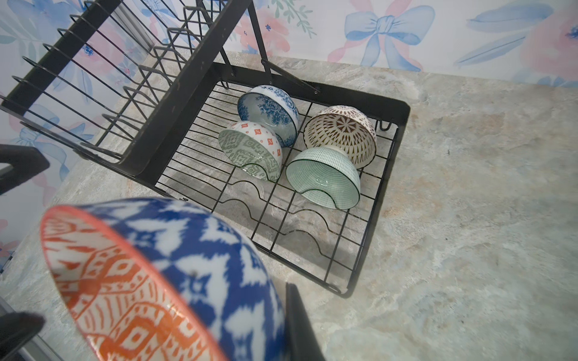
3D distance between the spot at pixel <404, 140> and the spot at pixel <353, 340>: 31.4 centimetres.
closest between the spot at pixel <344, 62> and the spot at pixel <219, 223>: The spot at pixel <219, 223>.
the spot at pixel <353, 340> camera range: 28.1 centimetres.
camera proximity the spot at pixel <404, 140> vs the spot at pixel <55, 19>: The spot at pixel <404, 140>.
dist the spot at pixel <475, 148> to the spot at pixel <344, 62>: 29.1 centimetres.
